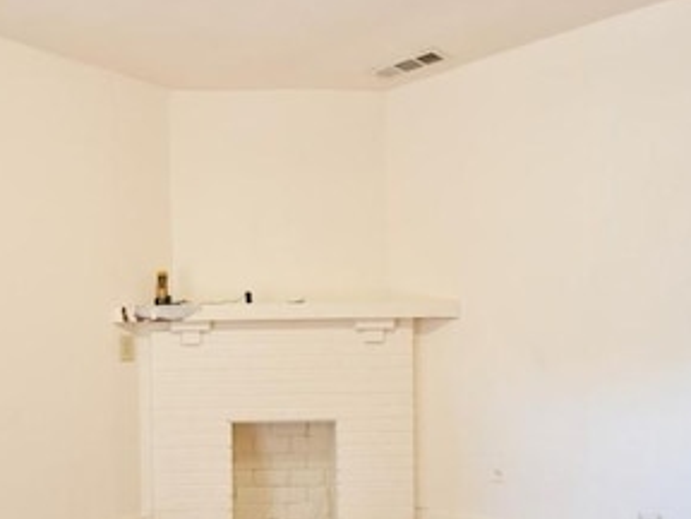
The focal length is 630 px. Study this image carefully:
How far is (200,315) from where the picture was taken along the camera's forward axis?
325 centimetres

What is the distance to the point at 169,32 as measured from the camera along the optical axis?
9.73 feet

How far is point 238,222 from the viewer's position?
11.9 feet

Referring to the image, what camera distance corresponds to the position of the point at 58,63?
312 cm

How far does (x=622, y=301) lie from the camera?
118 inches

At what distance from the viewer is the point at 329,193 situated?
12.2 ft

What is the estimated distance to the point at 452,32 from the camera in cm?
316

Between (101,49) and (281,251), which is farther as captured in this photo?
(281,251)

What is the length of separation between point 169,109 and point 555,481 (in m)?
2.87

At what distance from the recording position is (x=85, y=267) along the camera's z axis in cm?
310

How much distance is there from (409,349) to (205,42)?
187 cm

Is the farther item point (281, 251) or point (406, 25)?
point (281, 251)

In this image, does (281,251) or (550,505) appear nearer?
(550,505)

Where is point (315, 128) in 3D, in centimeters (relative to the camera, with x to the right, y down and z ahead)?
(-20, -73, 375)

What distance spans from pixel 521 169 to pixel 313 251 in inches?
46.5

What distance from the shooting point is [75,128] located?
315 centimetres

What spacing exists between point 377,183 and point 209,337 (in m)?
1.33

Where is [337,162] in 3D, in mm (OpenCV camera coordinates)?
(-78, -535, 3752)

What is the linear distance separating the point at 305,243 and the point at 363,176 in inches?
20.2

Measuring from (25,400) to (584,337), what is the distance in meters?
2.66

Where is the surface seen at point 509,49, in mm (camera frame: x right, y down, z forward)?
(783, -1008, 3405)
